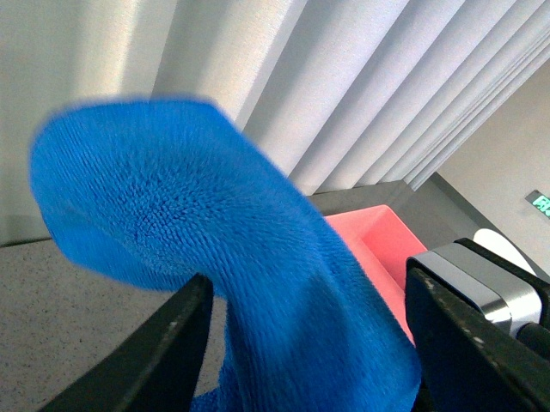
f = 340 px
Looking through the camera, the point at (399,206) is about 106.6 cm away.
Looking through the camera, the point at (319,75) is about 50.5 cm away.
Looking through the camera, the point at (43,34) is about 30.0 cm away.
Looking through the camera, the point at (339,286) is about 11.0 cm away.
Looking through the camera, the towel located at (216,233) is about 10.3 cm away.
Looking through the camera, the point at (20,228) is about 44.9 cm away.
